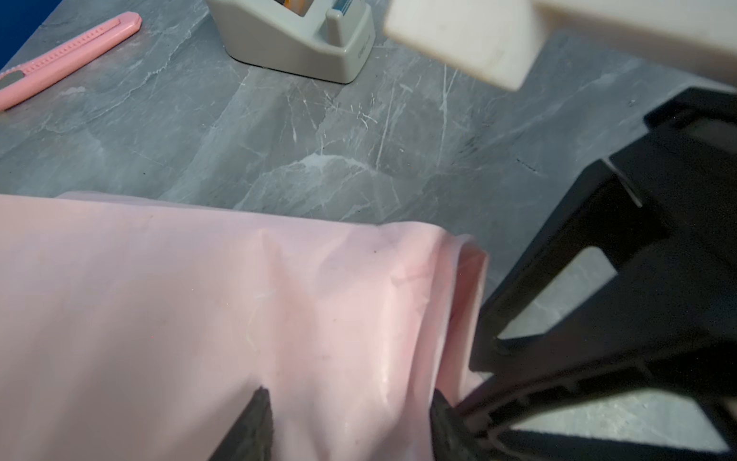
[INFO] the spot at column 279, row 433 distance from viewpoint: 9 cm
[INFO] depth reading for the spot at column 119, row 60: 27 cm
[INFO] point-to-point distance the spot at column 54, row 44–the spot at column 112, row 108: 12 cm
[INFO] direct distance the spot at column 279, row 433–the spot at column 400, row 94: 21 cm
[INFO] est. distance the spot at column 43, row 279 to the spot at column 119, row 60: 24 cm
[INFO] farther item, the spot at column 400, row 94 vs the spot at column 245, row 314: the spot at column 400, row 94
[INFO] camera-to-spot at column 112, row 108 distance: 25 cm
